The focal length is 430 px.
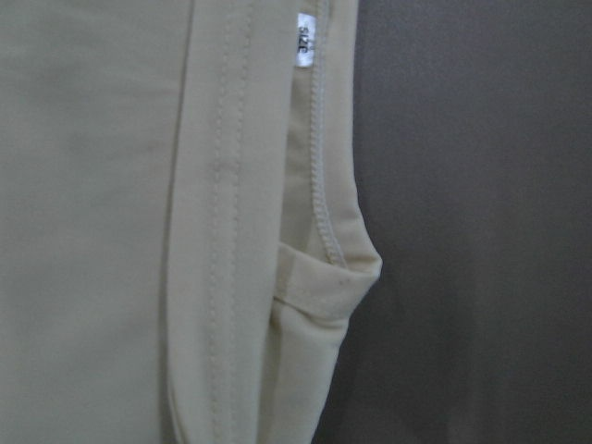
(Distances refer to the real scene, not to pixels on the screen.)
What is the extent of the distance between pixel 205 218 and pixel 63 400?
7.4 cm

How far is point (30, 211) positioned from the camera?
0.14 metres

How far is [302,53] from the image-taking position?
15.3 centimetres

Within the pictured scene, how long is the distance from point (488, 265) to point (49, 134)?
6.32 inches

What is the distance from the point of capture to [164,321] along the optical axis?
14.1cm

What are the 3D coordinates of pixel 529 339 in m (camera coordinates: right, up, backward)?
(0.087, -0.045, -0.161)

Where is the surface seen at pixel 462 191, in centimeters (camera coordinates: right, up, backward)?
(6.2, 1.1, -16.1)

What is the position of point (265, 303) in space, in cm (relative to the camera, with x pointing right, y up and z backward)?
(-1.0, -2.8, -14.3)

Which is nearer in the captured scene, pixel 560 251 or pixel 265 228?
pixel 265 228

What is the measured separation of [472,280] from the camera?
159mm

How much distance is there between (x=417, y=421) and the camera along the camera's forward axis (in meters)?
0.15

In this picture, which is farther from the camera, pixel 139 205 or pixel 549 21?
pixel 549 21

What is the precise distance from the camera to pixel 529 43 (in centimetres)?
16.8

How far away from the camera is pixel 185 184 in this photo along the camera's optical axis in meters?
0.14

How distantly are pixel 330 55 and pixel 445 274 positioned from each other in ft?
0.29

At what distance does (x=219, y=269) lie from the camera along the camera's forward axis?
0.459ft

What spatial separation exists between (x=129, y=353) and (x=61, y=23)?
4.38 inches

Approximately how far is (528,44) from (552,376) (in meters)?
0.13

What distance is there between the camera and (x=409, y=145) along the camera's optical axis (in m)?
0.16

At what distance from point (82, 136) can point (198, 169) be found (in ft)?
0.13
